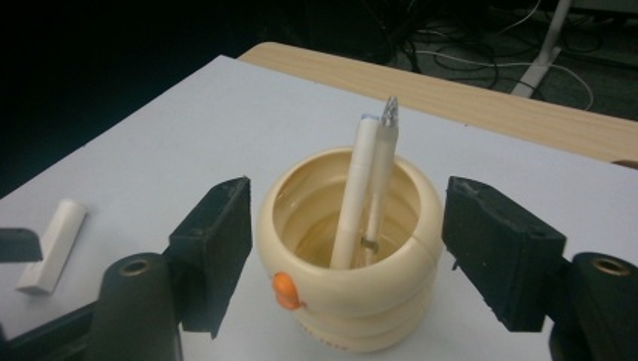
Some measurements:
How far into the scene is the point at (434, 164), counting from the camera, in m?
The depth is 0.304 m.

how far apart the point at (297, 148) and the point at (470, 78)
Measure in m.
I get 1.325 m.

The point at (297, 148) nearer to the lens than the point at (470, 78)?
Yes.

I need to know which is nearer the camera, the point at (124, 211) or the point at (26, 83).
The point at (124, 211), I think.

